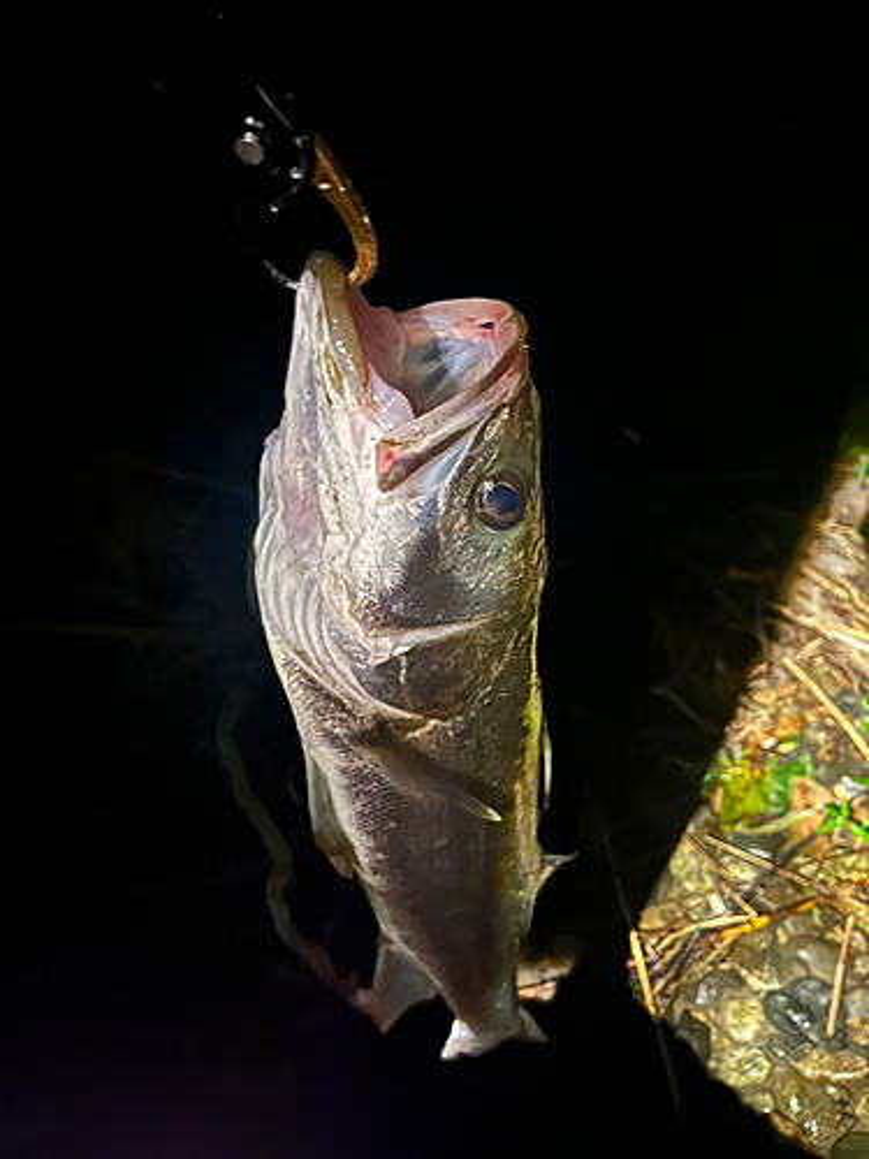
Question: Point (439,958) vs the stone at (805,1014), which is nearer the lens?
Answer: point (439,958)

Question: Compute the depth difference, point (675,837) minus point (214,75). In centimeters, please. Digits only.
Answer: 39.4

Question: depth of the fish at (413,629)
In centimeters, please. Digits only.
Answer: 29.0

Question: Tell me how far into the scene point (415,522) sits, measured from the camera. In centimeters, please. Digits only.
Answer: 26.7

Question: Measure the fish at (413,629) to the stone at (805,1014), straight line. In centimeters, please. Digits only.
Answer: 47.2

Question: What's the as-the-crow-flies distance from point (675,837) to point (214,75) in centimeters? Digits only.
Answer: 55.9

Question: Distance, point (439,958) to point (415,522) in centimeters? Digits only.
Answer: 26.1

